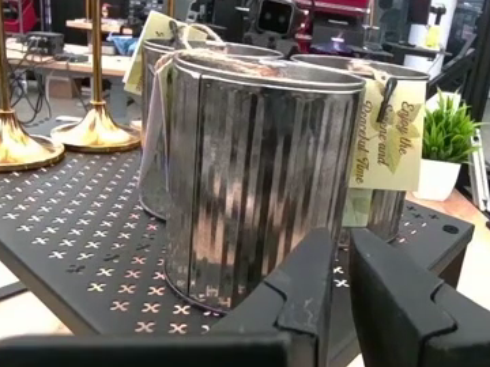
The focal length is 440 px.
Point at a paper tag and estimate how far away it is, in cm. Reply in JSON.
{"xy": [387, 150], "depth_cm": 20.9}
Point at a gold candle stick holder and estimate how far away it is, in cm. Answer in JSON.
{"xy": [6, 150], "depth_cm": 27.2}
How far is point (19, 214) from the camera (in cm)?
22.0
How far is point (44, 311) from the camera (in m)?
0.35
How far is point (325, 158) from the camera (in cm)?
15.9
